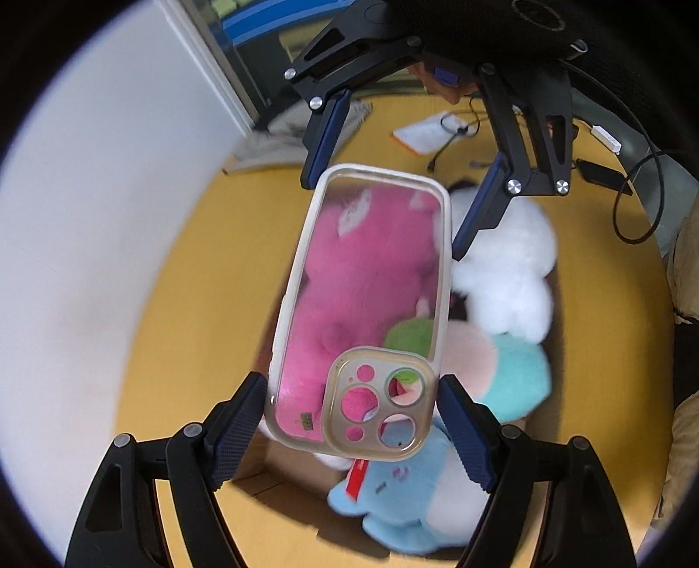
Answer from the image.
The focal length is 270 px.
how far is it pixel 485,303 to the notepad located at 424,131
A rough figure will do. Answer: Roughly 491 millimeters.
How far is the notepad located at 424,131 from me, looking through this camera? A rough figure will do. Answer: Roughly 525 millimeters.
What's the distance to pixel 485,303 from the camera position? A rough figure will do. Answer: Roughly 247 millimeters.
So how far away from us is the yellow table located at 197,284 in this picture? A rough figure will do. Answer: Roughly 520 millimeters.
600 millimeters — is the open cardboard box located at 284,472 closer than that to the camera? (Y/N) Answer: Y.
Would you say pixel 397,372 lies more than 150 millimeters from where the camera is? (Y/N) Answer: N.
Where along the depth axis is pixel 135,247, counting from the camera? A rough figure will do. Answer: Roughly 479 millimeters.
